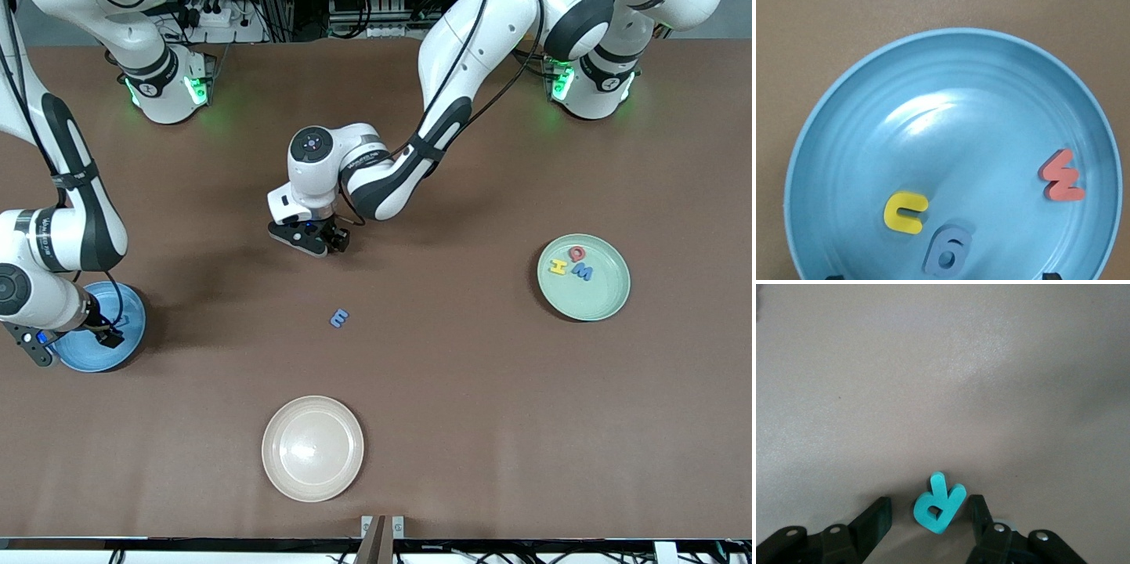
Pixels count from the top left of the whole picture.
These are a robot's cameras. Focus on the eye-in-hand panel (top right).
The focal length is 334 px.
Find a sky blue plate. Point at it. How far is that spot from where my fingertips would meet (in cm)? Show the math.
Where the fingertips would meet: at (944, 278), depth ≈ 16.4 cm
Sky blue plate: at (802, 164), depth ≈ 17.3 cm
Forward = object depth − fingertip depth = 17.3 − 16.4 = 0.9 cm
Right of the fingertips ≈ -7.5 cm
Down from the fingertips ≈ -5.6 cm
Straight-line distance = √(forward² + right² + down²) = √(0.9² + (-7.5)² + (-5.6)²) = 9.4 cm
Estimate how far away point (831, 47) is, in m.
0.190
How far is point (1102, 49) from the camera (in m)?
0.227
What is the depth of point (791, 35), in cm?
18.5
